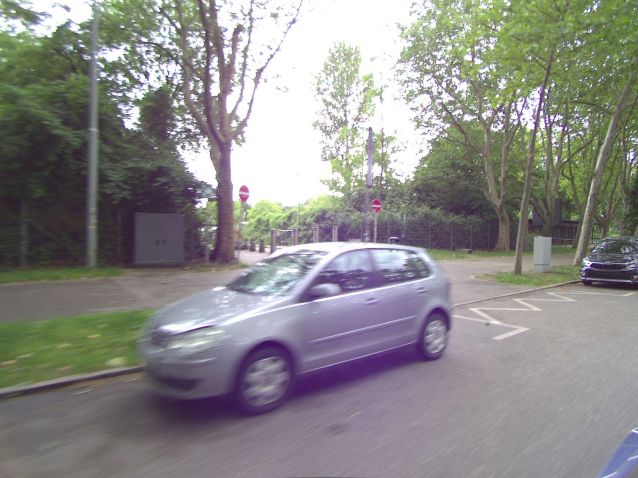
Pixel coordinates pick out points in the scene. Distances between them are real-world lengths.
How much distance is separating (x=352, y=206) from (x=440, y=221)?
6.12 m

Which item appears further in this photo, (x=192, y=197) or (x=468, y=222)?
(x=468, y=222)

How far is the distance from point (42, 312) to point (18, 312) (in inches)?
17.7

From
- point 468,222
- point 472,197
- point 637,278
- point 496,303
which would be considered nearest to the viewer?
point 496,303

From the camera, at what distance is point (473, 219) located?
91.8 ft

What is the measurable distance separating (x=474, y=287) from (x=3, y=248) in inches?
528

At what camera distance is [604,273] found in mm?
12283

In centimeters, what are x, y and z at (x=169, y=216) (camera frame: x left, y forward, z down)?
(504, 1346, -73)

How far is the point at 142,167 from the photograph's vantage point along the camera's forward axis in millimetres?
12886

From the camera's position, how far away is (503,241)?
2824 cm

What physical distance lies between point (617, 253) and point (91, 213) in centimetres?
1590

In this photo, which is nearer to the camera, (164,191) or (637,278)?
(637,278)

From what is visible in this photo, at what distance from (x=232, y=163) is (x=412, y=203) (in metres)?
16.3

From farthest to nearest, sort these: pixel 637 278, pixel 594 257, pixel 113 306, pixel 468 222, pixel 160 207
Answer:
pixel 468 222 > pixel 160 207 > pixel 594 257 > pixel 637 278 > pixel 113 306

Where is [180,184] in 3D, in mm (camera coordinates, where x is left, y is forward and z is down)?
(4372, 12601, -1663)

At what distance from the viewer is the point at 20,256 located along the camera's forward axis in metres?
11.6

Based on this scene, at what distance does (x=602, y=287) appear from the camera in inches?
458

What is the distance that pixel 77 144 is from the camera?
1191 cm

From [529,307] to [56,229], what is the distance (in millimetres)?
13168

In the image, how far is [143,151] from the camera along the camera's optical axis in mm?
14688

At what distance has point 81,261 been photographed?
493 inches

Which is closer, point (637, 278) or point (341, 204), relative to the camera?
point (637, 278)

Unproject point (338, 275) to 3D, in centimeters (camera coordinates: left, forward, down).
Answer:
(-26, 523, 46)
